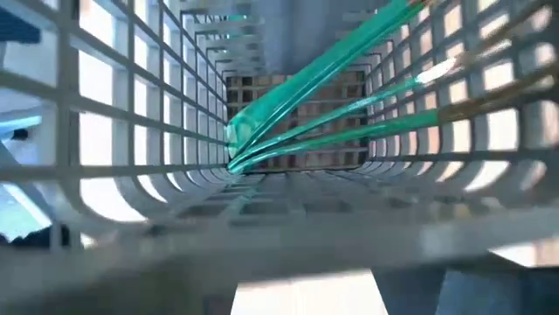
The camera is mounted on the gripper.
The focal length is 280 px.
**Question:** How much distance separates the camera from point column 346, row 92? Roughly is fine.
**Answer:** ~23cm

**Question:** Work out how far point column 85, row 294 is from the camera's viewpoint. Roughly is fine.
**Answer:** ~4cm

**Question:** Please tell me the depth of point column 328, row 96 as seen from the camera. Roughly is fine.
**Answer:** ~23cm

